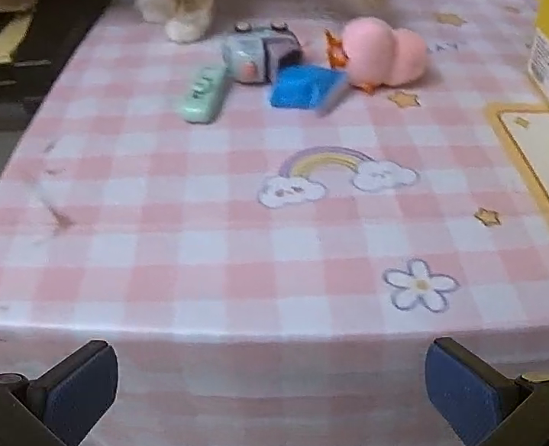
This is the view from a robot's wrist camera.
From the camera, how far is the spot at (385, 360)? Answer: Approximately 0.29 m.
How far is the spot at (347, 176) away from the spot at (425, 412)? Answer: Approximately 0.16 m.
From the camera, how far is the spot at (98, 444)? Answer: Approximately 0.33 m.
hey which is further back, the spot at (269, 365) or the spot at (153, 75) Answer: The spot at (153, 75).
Which object, the spot at (347, 176) or the spot at (425, 412), has more distance to the camera? Answer: The spot at (347, 176).
How much distance separates the camera from the spot at (88, 240)? Answer: Approximately 0.33 m.
Estimate how far the spot at (385, 360) lies from the spot at (88, 240) in the physical scene. Answer: Approximately 0.18 m.
